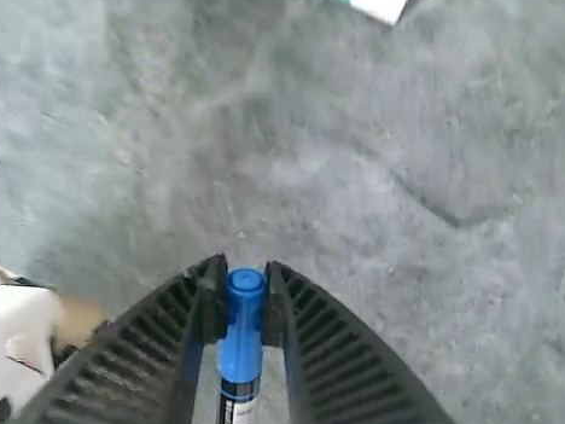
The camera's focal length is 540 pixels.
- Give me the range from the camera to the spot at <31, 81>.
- about 0.278 metres
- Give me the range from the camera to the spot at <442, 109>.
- about 0.250 metres
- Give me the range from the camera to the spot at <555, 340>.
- about 0.262 metres
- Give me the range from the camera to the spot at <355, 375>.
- about 0.097 metres
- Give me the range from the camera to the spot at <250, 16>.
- about 0.254 metres
